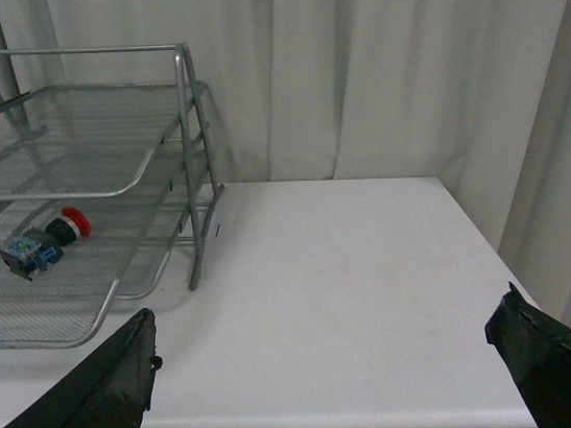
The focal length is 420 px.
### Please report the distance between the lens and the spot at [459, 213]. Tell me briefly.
The distance from the camera to the spot at [459, 213] is 25.5 inches.

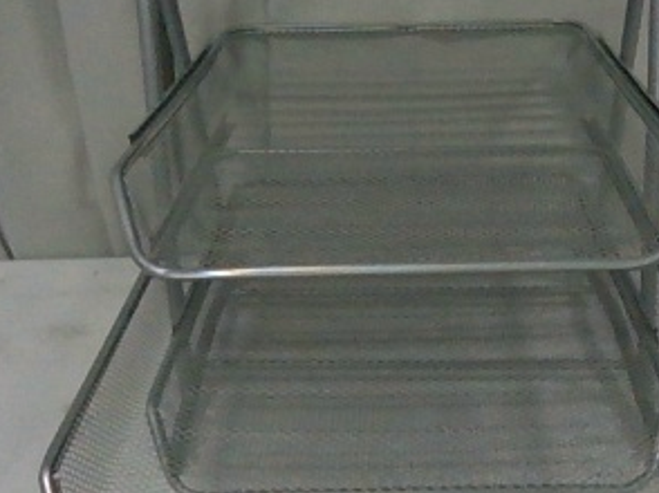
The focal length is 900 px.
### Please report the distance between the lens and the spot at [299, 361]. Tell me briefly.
The distance from the camera to the spot at [299, 361] is 23.4 inches.

